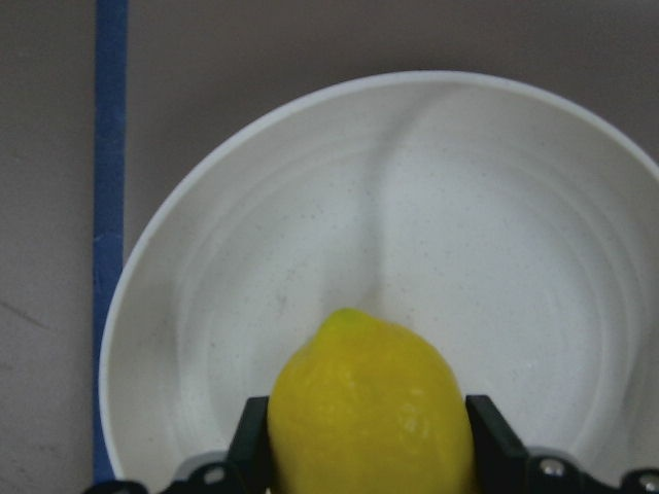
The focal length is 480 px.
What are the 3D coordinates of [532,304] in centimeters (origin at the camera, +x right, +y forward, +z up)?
(7.1, 17.0, -2.0)

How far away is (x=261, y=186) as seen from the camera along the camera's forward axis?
15.3 cm

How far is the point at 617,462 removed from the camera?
0.17 metres

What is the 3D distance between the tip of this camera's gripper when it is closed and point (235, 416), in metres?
0.05

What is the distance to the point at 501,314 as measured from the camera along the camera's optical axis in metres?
0.17

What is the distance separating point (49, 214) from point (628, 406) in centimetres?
21.4

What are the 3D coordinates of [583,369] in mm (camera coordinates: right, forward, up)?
(92, 174, -45)

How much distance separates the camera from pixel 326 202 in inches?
6.29

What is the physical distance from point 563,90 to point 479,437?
0.379 feet

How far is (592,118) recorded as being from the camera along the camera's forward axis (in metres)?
0.14

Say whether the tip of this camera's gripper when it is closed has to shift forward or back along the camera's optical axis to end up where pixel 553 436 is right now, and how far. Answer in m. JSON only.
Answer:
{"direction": "forward", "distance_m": 0.019}

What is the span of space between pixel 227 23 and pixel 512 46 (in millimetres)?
93

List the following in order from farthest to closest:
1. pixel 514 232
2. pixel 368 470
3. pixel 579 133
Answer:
pixel 514 232, pixel 579 133, pixel 368 470

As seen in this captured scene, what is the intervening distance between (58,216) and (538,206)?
0.530ft

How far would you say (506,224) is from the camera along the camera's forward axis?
164mm

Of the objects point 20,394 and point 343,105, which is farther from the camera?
point 20,394

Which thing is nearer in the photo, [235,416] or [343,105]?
[343,105]

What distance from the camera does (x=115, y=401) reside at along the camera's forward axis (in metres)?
0.15

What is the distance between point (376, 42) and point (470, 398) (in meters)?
0.12

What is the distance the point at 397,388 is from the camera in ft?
0.43

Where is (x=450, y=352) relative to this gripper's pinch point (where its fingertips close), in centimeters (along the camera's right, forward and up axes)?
(3.1, 1.2, 2.0)

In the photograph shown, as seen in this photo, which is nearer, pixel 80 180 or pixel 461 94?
pixel 461 94

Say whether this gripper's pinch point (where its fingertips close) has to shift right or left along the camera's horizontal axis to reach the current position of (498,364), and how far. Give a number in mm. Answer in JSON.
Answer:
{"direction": "right", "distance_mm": 49}

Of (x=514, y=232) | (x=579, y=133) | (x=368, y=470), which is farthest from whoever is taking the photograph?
(x=514, y=232)

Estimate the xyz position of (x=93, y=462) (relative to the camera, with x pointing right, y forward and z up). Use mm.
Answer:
(-90, 179, -81)

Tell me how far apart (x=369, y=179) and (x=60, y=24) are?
4.31 inches

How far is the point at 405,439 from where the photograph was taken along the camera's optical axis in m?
0.12
